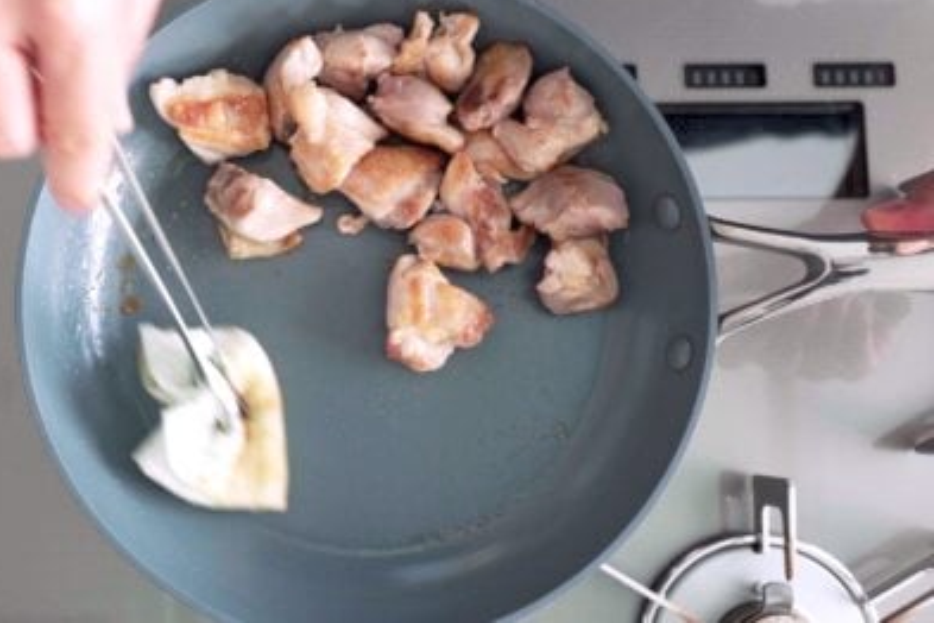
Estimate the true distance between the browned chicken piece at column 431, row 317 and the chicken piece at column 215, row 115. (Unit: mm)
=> approximately 114 millimeters
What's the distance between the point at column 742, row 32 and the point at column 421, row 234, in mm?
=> approximately 158 millimeters
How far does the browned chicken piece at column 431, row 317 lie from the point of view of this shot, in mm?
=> approximately 717 millimeters
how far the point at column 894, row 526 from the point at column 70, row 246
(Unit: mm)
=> approximately 345 millimeters
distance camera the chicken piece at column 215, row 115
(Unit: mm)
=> approximately 719 millimeters
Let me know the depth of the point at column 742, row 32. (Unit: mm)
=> approximately 763 millimeters
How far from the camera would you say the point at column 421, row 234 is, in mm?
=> approximately 734 millimeters
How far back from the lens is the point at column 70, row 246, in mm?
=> approximately 731 millimeters
